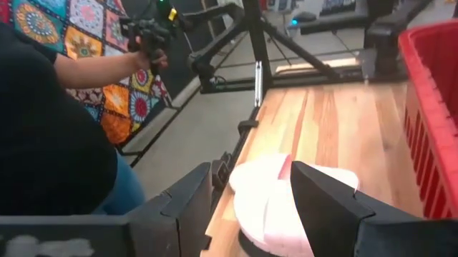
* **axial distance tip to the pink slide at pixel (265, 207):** 7.3 inches
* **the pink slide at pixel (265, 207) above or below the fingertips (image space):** below
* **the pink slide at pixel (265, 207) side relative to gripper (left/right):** right
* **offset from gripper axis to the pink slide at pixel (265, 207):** 1.5 inches right; 6.7 inches down
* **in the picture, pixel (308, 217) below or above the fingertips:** below
